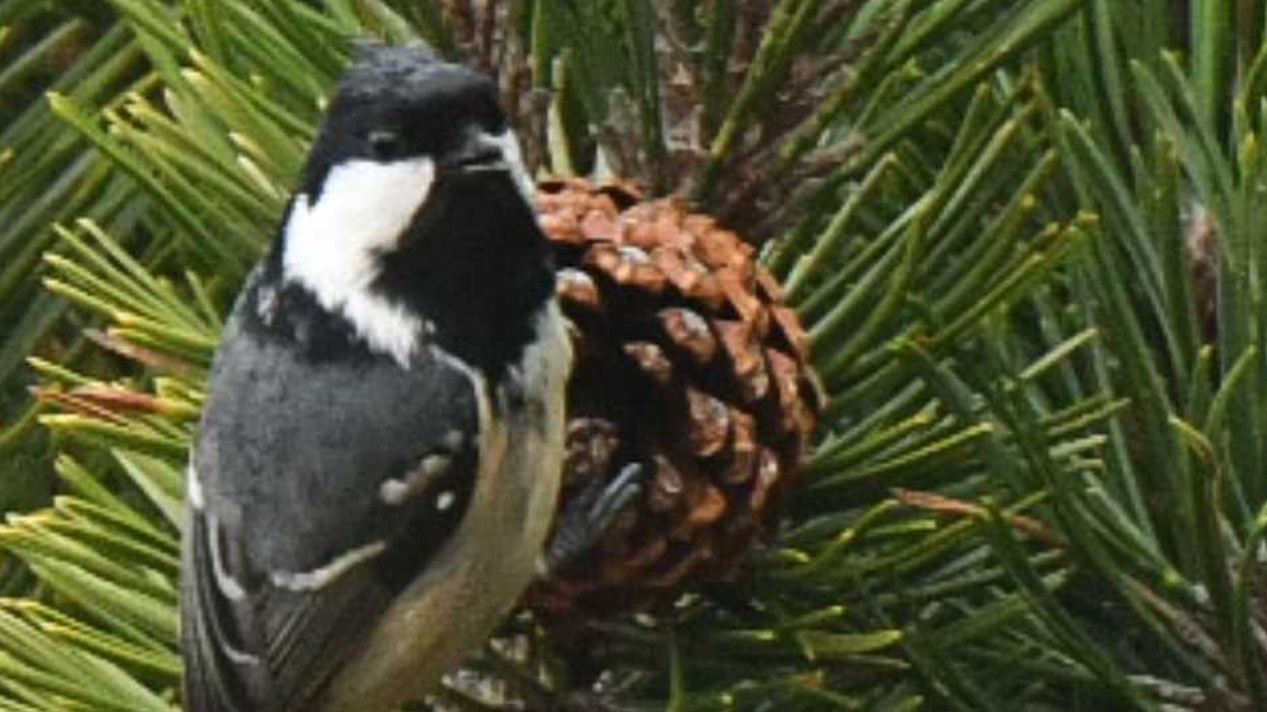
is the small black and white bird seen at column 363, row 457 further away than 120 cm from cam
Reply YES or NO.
NO

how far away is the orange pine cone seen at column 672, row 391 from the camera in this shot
It's about 66.8 cm away.

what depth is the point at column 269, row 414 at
Looks like 71.8 cm.

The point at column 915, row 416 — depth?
It's roughly 70.0 cm from the lens.

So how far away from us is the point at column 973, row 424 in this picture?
Looks like 69.0 cm.

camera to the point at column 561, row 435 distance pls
Close to 69.5 cm.

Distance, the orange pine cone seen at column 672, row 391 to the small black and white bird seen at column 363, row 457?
8.5 cm

